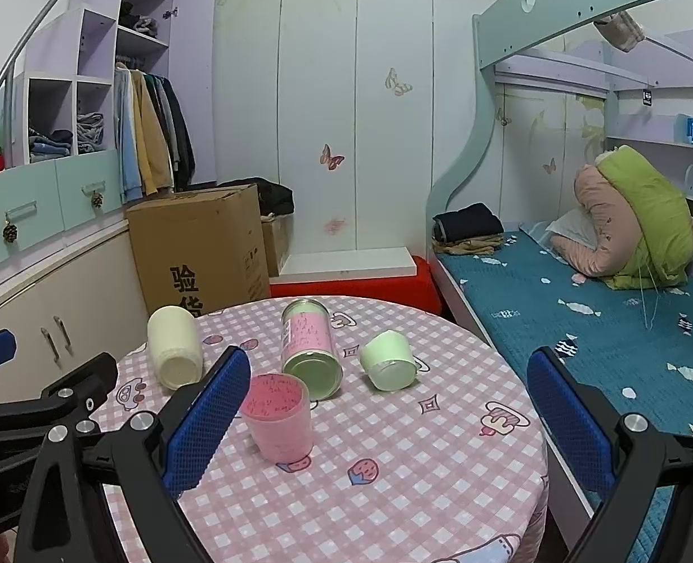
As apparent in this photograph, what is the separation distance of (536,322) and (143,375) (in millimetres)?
1045

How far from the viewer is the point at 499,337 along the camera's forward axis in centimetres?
94.8

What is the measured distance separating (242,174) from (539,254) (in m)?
1.566

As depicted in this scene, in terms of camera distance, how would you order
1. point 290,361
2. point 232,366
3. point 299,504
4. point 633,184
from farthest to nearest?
point 633,184 → point 290,361 → point 299,504 → point 232,366

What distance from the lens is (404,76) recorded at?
4.980ft

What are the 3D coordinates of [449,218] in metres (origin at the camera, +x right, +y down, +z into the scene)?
(0.492, -0.302, 1.599)

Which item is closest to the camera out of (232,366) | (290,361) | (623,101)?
(232,366)

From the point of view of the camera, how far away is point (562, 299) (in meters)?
1.094

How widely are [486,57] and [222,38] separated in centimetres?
136.5

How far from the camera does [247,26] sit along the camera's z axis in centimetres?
140.6

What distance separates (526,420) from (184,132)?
5.784 feet

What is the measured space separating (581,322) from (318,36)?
1731 mm

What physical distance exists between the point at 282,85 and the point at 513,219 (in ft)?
4.783

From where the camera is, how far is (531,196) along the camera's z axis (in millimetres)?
1734

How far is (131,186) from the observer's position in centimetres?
115.8

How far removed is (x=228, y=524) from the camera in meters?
0.231

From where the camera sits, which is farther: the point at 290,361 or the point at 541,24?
the point at 541,24

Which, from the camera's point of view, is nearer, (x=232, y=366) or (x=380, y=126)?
(x=232, y=366)

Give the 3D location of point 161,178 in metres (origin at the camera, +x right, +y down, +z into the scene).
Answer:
(-0.802, -0.414, 1.290)

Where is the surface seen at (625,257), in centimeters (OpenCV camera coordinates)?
(109.3, -7.2, 105.1)

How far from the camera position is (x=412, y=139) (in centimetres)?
164.7

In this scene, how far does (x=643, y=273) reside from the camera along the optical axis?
101.0 cm

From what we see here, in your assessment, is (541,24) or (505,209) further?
(505,209)
